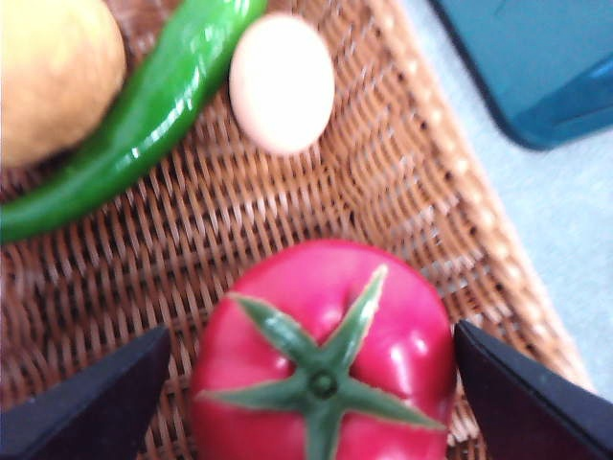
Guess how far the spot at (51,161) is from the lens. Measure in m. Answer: 0.163
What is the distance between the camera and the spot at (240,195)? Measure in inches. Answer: 7.6
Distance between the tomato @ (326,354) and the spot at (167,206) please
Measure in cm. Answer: 10.9
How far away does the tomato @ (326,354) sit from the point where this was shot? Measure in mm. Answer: 109
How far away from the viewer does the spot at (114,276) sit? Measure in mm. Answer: 176
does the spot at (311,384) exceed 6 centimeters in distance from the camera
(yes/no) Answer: Yes
